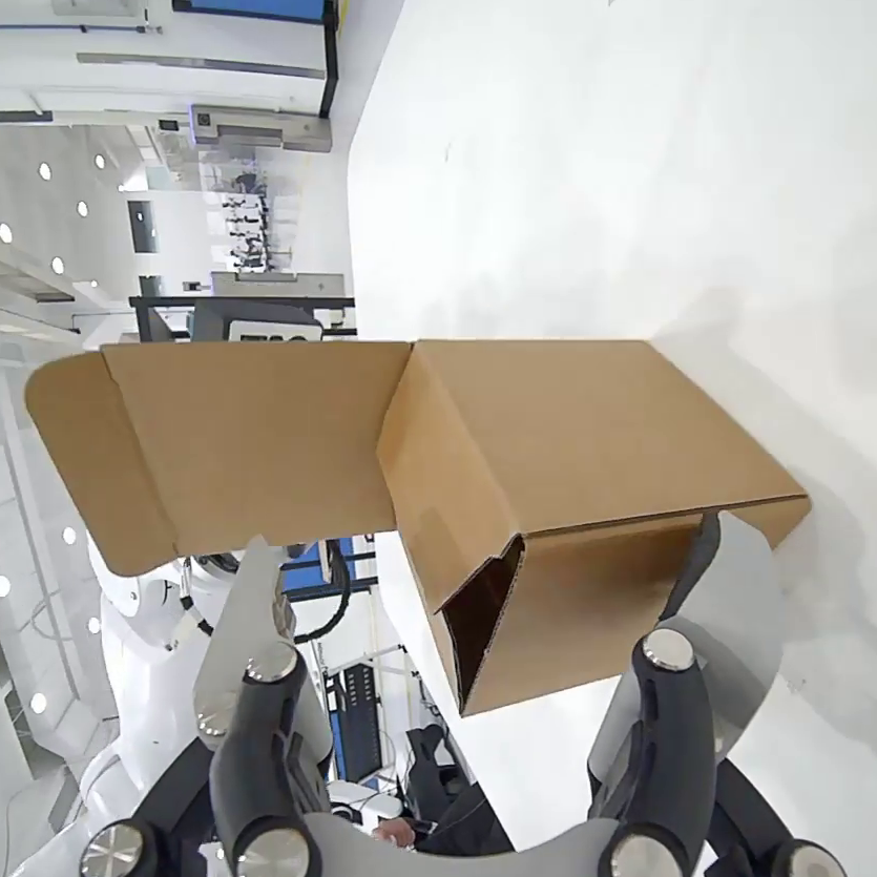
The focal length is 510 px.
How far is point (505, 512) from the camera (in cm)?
9.9
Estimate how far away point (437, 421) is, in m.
0.130
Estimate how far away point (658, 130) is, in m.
0.150
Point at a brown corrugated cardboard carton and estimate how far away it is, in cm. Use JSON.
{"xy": [544, 481], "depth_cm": 10.5}
